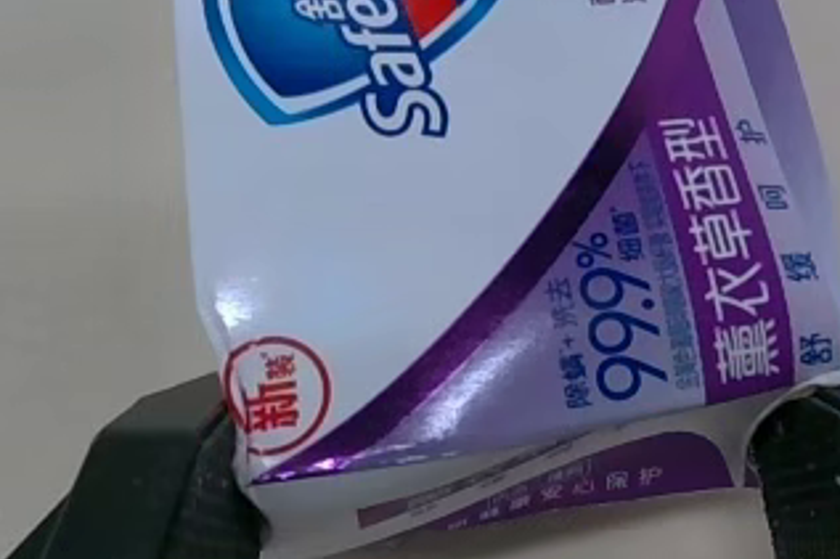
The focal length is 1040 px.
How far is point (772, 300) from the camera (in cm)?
8.7
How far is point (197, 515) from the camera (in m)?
0.079
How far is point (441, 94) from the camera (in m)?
0.098
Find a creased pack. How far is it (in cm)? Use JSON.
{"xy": [462, 133], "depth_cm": 9.6}
